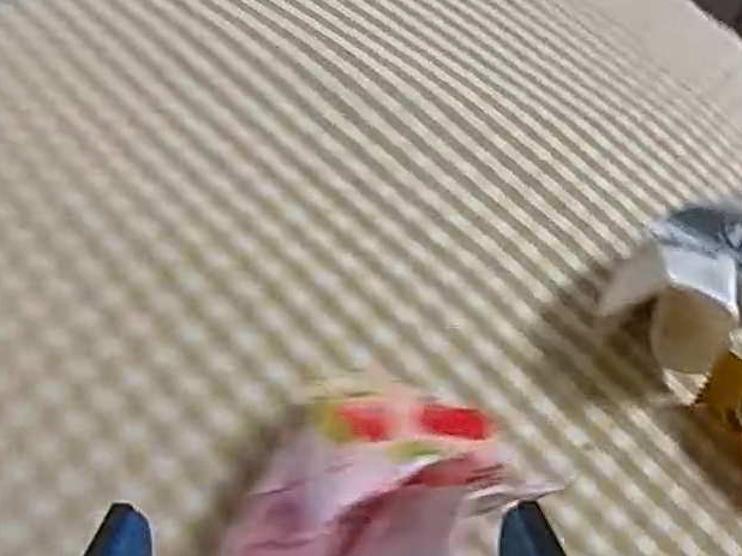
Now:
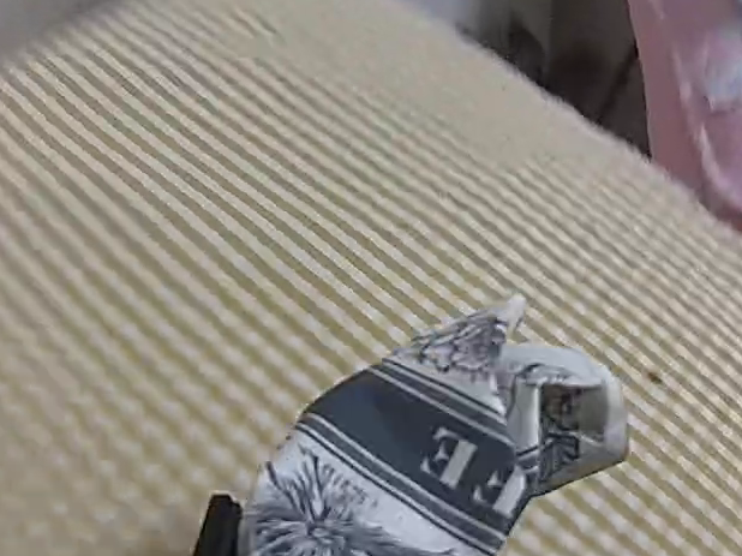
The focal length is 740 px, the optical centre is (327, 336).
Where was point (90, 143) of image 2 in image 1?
[273, 3]
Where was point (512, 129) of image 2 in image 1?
[685, 42]
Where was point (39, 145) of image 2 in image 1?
[215, 0]
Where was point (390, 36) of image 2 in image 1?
out of view
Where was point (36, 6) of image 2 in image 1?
out of view
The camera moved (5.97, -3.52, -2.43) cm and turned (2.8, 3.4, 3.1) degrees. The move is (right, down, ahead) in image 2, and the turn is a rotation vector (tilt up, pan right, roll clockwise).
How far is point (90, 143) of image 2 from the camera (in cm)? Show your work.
In image 1: (273, 3)
Lens distortion: too large to triangulate
Estimated depth ~ 31.0 cm
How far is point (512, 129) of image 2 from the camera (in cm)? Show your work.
In image 1: (685, 42)
Lens distortion: too large to triangulate
Estimated depth ~ 36.8 cm
